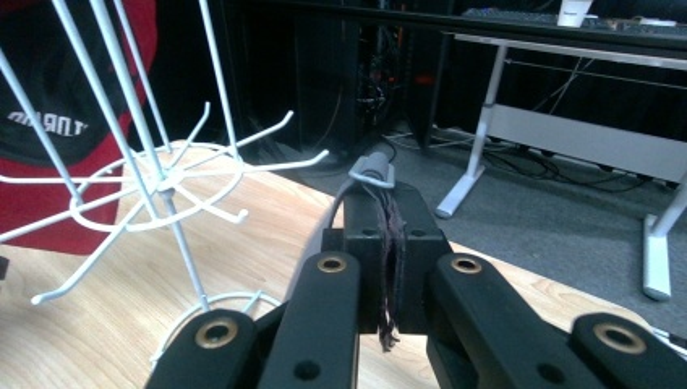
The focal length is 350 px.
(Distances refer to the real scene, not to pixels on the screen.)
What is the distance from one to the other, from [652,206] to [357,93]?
4.646ft

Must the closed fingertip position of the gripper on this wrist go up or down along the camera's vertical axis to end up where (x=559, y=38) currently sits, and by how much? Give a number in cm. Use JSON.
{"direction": "up", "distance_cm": 39.4}

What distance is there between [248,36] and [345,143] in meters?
0.647

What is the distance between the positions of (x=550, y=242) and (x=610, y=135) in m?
0.460

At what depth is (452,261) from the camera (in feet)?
0.244

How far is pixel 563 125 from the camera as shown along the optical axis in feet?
4.588

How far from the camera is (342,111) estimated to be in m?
1.641

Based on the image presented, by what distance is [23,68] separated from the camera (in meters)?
0.296

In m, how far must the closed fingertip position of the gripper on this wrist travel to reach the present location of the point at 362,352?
0.277

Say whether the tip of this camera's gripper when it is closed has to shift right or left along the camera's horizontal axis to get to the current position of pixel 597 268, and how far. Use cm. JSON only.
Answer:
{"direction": "right", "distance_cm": 90.3}

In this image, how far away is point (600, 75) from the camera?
146.5 centimetres

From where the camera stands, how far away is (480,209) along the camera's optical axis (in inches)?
60.18

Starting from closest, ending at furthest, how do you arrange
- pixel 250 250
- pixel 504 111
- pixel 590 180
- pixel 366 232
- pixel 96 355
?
pixel 366 232 < pixel 96 355 < pixel 250 250 < pixel 504 111 < pixel 590 180

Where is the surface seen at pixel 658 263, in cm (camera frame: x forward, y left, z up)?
(123.1, -111.1, -24.4)

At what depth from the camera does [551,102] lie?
162.3 cm

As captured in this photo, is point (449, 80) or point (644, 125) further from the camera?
point (449, 80)

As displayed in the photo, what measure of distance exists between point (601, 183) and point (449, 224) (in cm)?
89.2

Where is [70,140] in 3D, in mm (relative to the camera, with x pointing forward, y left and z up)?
(290, 226, 45)

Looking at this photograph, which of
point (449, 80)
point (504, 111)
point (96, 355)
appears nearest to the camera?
point (96, 355)

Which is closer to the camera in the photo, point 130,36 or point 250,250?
point 130,36

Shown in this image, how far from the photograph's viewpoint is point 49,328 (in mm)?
360

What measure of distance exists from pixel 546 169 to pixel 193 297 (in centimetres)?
189.8

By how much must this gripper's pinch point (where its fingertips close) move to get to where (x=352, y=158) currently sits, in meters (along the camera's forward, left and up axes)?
(1.698, -0.040, 0.191)

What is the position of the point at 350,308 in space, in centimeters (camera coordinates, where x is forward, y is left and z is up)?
(6.0, -0.1, -2.0)

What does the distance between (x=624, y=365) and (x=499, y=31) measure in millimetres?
1043

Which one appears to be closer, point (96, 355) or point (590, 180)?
point (96, 355)

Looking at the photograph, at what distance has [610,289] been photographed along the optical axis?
117.5 cm
